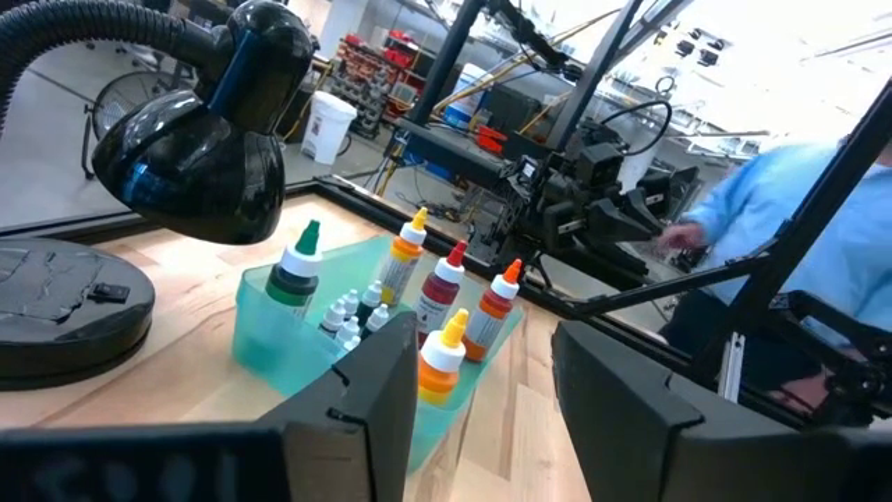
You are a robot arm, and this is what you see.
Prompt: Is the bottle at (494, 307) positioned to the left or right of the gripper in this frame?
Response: Right

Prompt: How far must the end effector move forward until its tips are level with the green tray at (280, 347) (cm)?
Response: Around 19.1 cm

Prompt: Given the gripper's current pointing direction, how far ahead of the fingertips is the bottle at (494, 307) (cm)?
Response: Around 32.2 cm

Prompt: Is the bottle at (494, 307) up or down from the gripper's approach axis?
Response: Down

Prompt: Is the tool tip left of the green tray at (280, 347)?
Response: No

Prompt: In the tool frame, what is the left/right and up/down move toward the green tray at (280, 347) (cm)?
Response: 13.5 cm left, then 12.2 cm down

